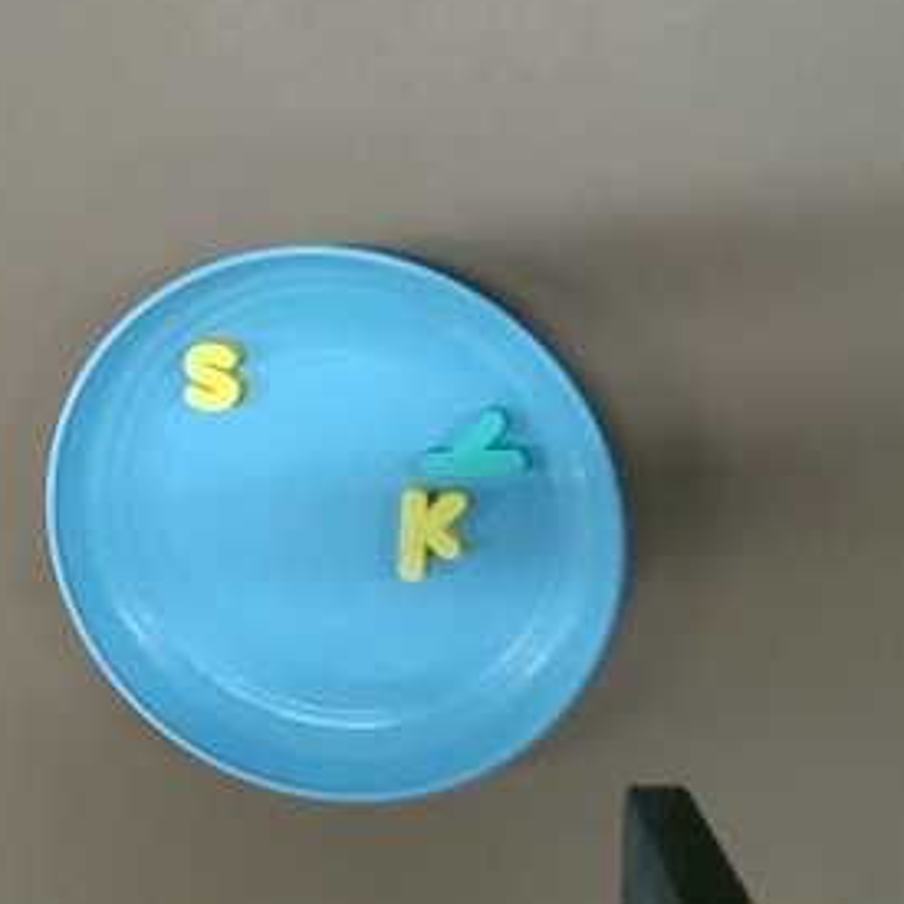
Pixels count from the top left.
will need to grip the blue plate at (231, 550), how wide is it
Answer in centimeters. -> 19.8 centimeters
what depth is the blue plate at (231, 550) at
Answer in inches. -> 17.9 inches
